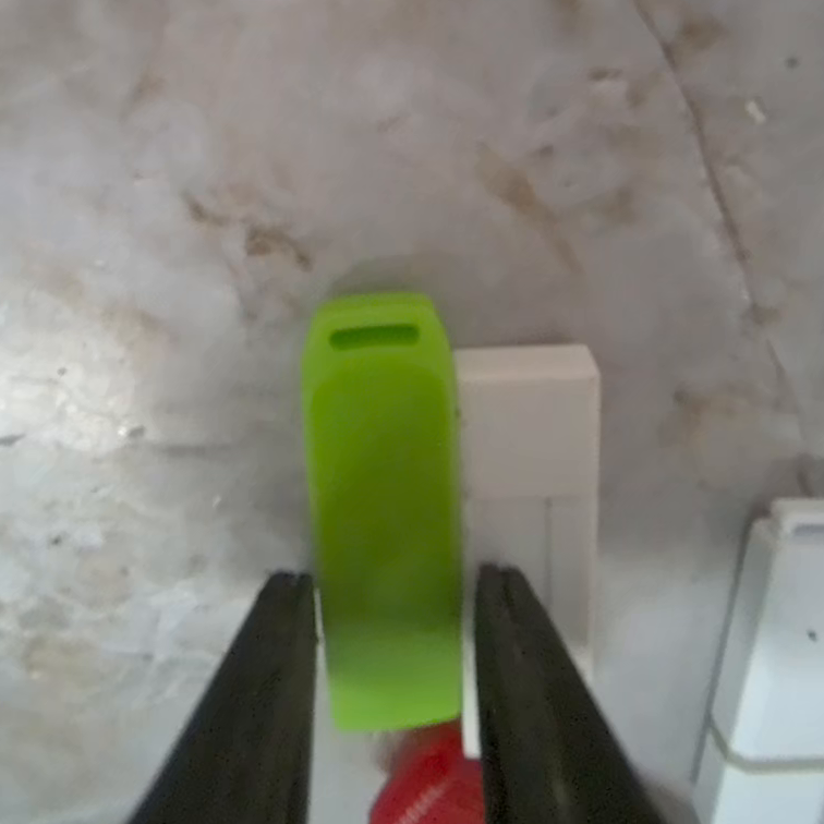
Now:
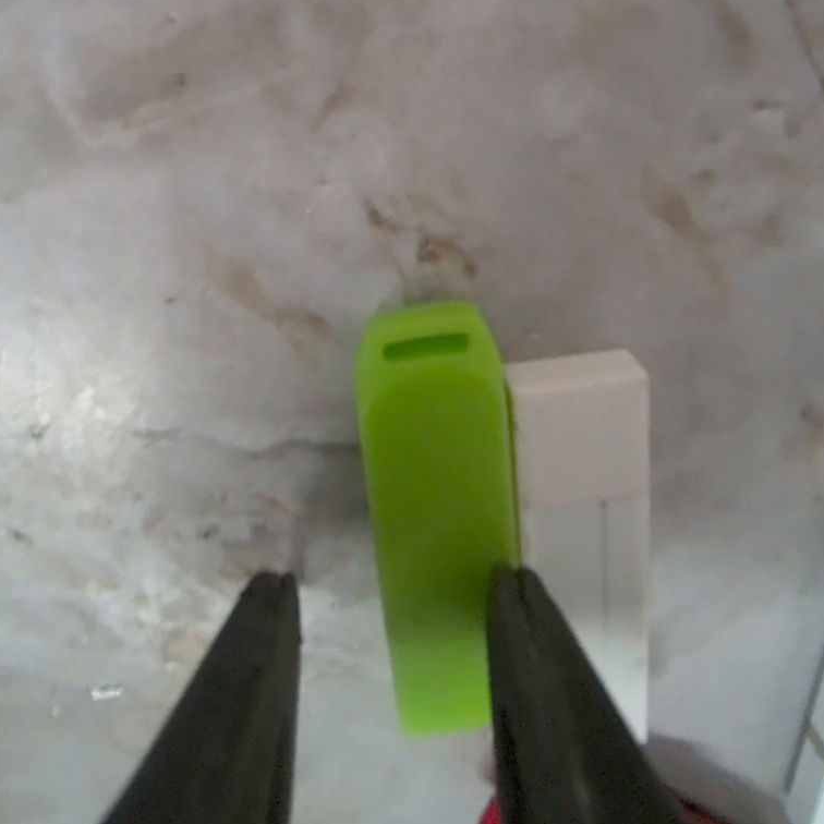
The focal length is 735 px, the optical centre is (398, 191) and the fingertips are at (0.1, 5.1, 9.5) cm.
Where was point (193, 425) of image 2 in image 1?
[30, 431]
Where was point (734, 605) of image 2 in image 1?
[622, 596]
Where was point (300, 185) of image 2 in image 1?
[114, 181]
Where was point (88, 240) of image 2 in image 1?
out of view
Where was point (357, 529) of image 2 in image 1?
[214, 531]
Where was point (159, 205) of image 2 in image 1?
out of view
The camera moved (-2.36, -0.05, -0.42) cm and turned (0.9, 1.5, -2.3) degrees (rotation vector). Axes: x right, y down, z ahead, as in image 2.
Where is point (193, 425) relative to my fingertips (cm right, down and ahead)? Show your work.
Match in image 1: (30, 431)
Lens distortion: small
Without the rotation = (30, 431) rotated by (-0.9, -1.5, 2.3) degrees = (-6, 432)
Disparity in x = -6 - 193 = -199 px
Pixels from centre = -6 - 398 = -404 px
Depth = (focal length * move right - pixels from centre * move ahead) / disparity = (735 * (-2.36) - (-404) * (-0.42)) / (-199) = (-1734.6 - 169.68) / (-199) = -1904.28 / (-199) = 9.6 cm
Right of the camera ≈ -2.7 cm
Down from the camera ≈ 2.8 cm
From the fingertips = (right, down, depth) - fingertips = (-2.7, 2.8, 9.6) - (0.1, 5.1, 9.5) = (-2.8, -2.3, 0.1) cm
Would the fingertips close on that exact spot? no
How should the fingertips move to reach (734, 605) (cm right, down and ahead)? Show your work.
Match in image 1: (622, 596)
Lens distortion: small
Without the rotation = (622, 596) rotated by (-0.9, -1.5, 2.3) degrees = (586, 616)
Disparity in x = 586 - 734 = -148 px
Pixels from centre = 586 - 398 = 188 px
Depth = (focal length * move right - pixels from centre * move ahead) / disparity = (735 * (-2.36) - 188 * (-0.42)) / (-148) = (-1734.6 - (-78.96)) / (-148) = -1655.64 / (-148) = 11.2 cm
Right of the camera ≈ 5.1 cm
Down from the camera ≈ 5.9 cm
From the fingertips = (right, down, depth) - fingertips = (5.1, 5.9, 11.2) - (0.1, 5.1, 9.5) = (5.0, 0.8, 1.7) cm
Would the fingertips close on that exact spot? no
